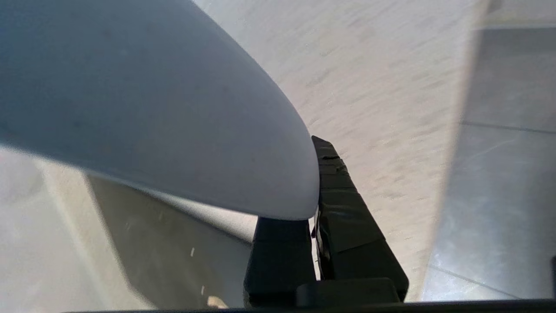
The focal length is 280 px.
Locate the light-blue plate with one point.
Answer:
(153,108)

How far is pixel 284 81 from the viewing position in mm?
182

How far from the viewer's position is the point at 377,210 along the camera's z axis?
177 mm
